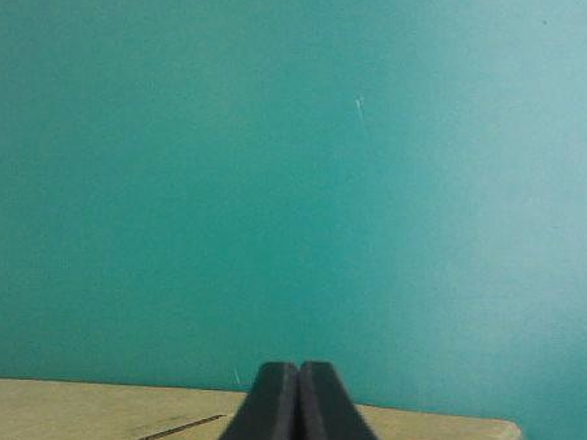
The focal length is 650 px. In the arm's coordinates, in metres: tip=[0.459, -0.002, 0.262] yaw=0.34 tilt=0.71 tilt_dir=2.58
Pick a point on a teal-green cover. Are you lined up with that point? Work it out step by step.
Teal-green cover: at (417, 170)
Where the gripper would land if it went straight down: (491, 381)
Error right in the image ≈ -0.029 m
Error up in the image ≈ 0.097 m
Image right, in the arm's axes = (cos(yaw), sin(yaw)) = (cos(0.34), sin(0.34)) = (0.943, 0.333)
Image up, in the arm's axes = (-sin(yaw), cos(yaw)) = (-0.333, 0.943)
Move = error right × image right + error up × image up = -0.029 × (0.943, 0.333) + 0.097 × (-0.333, 0.943) = (-0.060, 0.082) m
Goal = tip + move = (0.459, -0.002) + (-0.060, 0.082) = (0.399, 0.080) m
Length of the move = √((-0.060)² + 0.082²) = 0.102 m
Lined up (within 0.02 m)? 0.102 ≥ 0.02, so no
